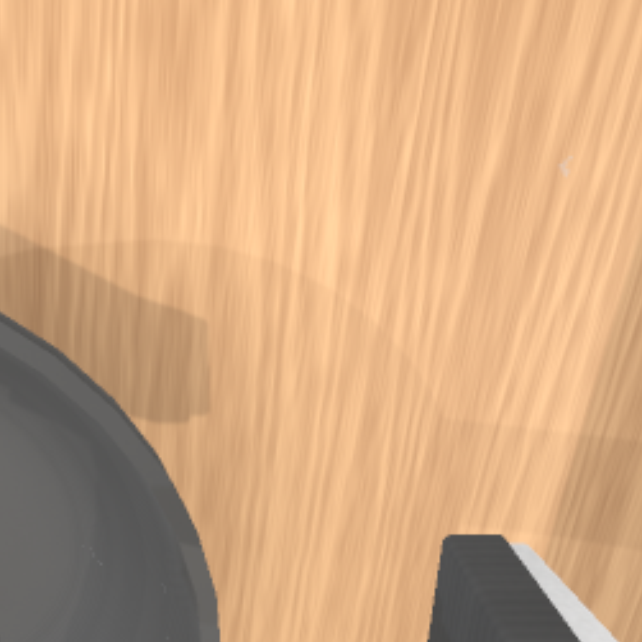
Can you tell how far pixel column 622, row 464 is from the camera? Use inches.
Depth: 5.8 inches.
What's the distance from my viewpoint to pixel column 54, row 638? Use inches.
Depth: 4.8 inches.
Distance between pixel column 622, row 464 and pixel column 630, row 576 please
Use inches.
Looks like 1.2 inches.
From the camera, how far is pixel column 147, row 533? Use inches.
Roughly 4.3 inches.
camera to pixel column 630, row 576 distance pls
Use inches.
6.1 inches.
